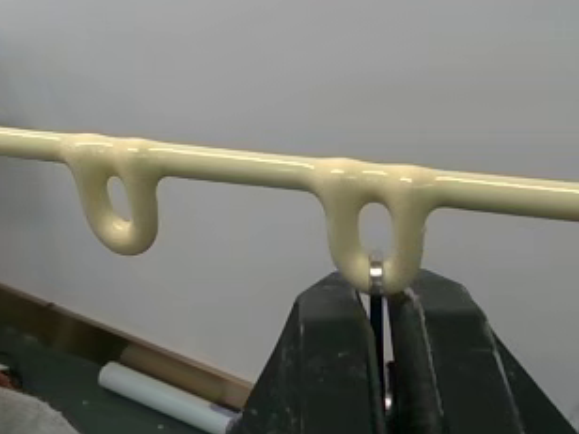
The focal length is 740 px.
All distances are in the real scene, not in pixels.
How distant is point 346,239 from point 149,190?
1.30 inches

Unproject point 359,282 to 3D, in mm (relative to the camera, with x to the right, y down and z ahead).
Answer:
(9, 8, 93)

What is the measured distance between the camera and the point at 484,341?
7.6 cm

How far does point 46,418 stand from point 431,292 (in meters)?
0.119

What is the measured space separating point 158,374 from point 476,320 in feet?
4.074

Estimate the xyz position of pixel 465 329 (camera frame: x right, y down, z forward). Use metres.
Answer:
(0.019, 0.012, 0.078)

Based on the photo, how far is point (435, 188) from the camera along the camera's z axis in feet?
0.315

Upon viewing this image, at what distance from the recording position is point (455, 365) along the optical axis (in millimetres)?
73

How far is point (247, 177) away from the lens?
0.104 meters

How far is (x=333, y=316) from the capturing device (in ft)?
0.267

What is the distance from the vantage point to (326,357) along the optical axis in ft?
0.243

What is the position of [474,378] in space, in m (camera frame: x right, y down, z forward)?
(0.018, 0.016, 0.071)

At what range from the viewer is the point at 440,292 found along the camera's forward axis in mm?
87

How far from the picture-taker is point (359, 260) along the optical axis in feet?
0.311

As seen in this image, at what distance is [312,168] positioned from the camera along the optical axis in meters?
0.099
